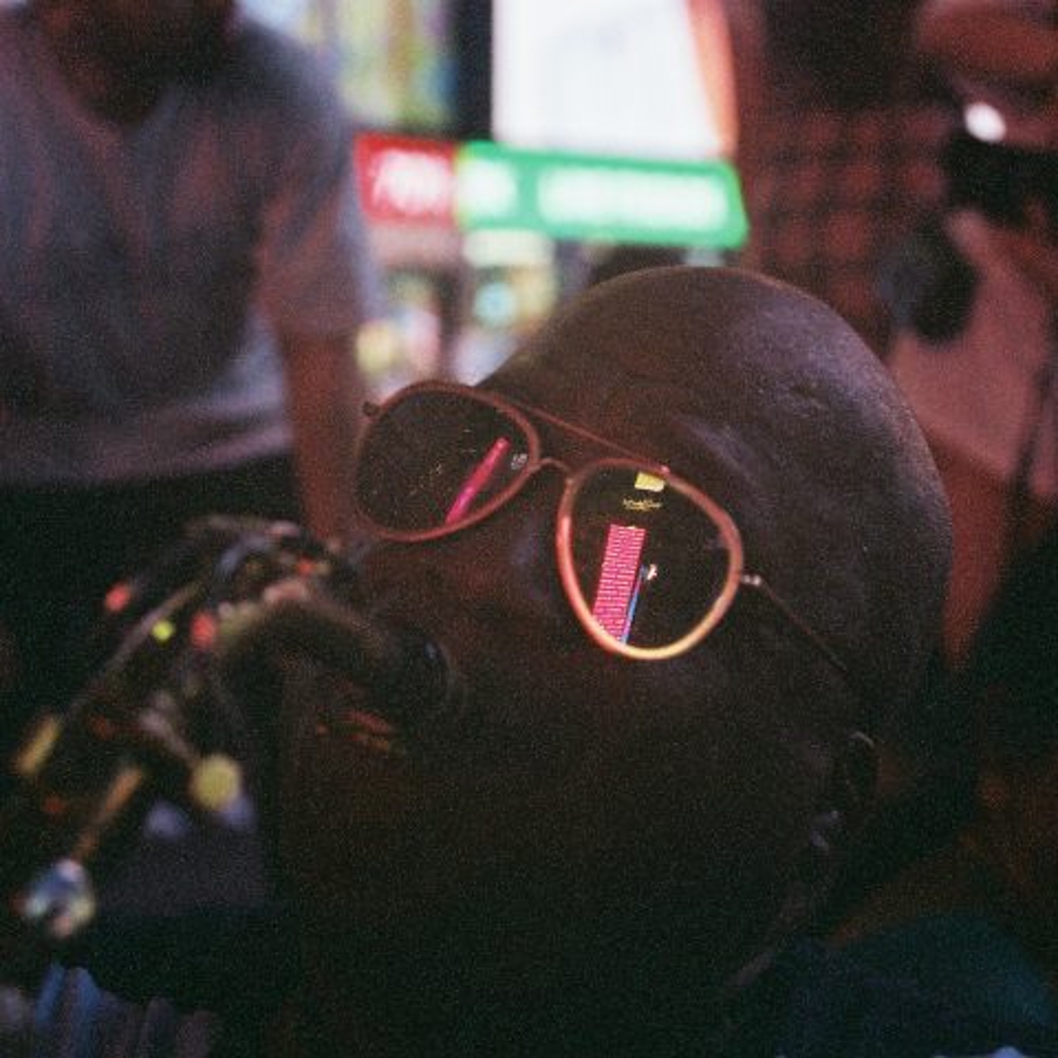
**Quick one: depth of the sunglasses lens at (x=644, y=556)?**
19.2 inches

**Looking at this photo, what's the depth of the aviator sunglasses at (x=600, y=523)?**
19.2 inches

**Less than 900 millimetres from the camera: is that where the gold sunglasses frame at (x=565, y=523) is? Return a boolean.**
true

